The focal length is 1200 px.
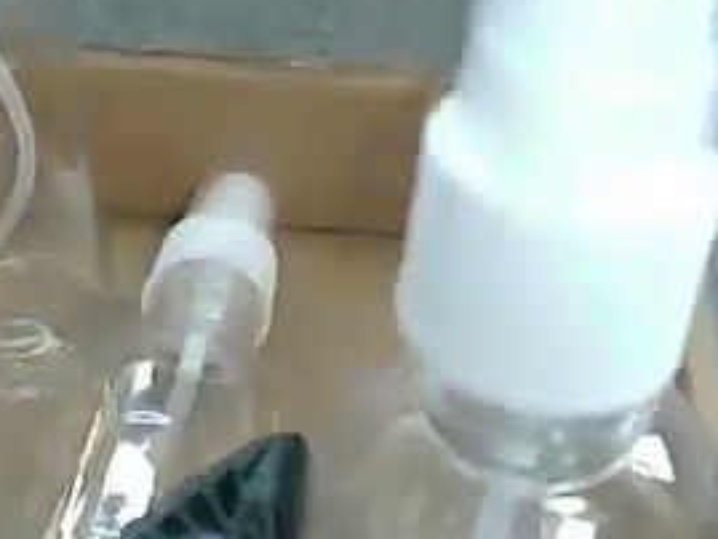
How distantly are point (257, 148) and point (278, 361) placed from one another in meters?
0.044

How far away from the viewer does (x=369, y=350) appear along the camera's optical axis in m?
0.235

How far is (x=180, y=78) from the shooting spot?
0.769ft

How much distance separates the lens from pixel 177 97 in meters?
0.237

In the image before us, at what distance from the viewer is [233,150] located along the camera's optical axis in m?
0.244

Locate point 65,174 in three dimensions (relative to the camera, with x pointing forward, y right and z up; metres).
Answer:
(0.211, -0.050, 0.016)

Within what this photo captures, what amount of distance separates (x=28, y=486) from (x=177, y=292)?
42mm

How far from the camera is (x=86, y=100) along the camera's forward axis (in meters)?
0.239

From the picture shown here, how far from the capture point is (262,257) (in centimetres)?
22.2

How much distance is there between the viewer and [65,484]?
21.3cm

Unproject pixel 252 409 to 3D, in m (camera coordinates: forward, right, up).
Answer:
(0.222, -0.019, -0.026)

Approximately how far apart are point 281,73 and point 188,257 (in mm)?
43

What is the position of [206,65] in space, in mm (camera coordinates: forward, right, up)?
(234, -29, 39)

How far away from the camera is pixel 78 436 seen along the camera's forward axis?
0.723 feet

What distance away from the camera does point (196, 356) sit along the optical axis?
0.212 metres
